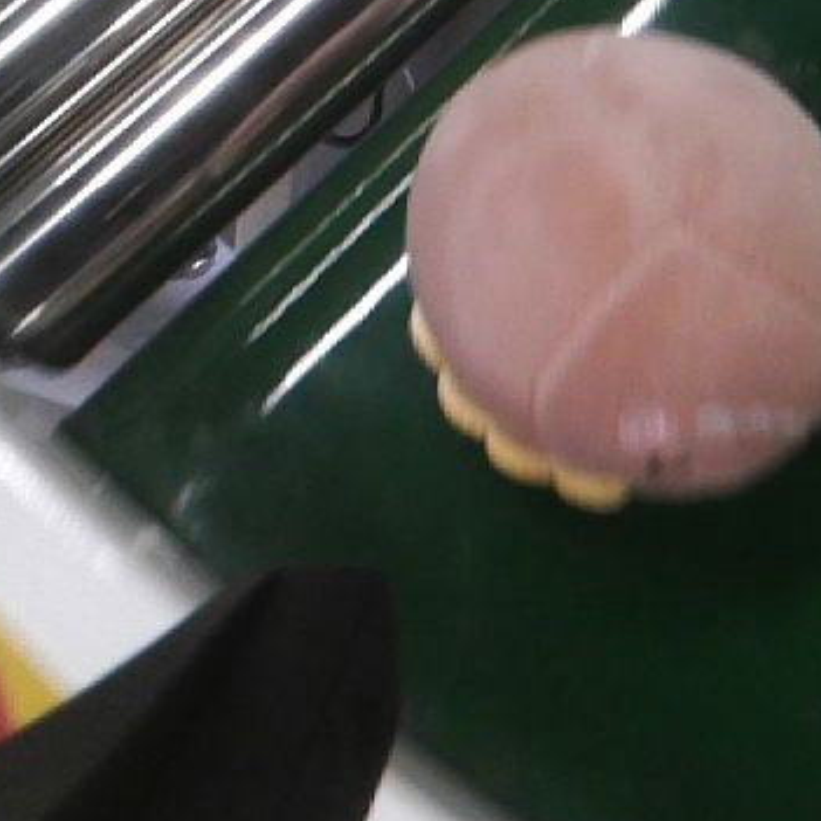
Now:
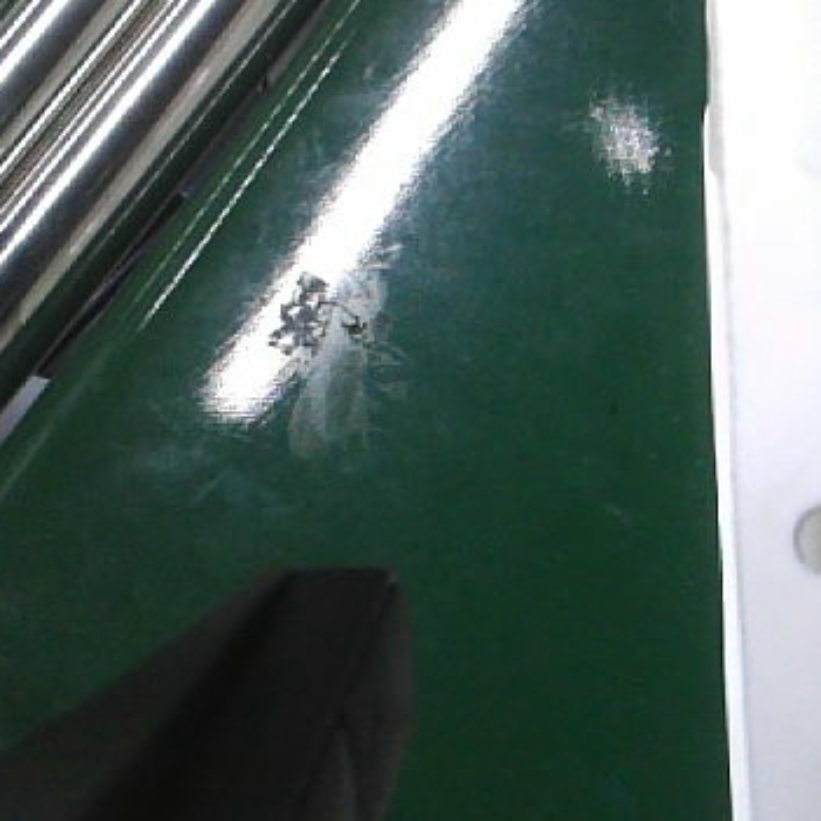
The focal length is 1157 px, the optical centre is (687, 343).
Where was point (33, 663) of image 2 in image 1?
[346, 427]
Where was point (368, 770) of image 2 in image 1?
on the gripper
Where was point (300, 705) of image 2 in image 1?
on the gripper
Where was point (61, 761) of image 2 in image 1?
on the gripper
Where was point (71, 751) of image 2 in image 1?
on the gripper
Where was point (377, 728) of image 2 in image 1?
on the gripper
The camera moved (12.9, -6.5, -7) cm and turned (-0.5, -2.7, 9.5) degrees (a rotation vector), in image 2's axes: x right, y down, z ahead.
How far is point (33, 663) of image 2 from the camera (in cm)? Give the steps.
In image 1: (346, 427)
Lens distortion: too large to triangulate
Depth by eye ≈ 34.4 cm
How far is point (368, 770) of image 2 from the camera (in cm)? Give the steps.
In image 1: it moves with the camera, so can't triangulate
Depth by eye ≈ 9.9 cm
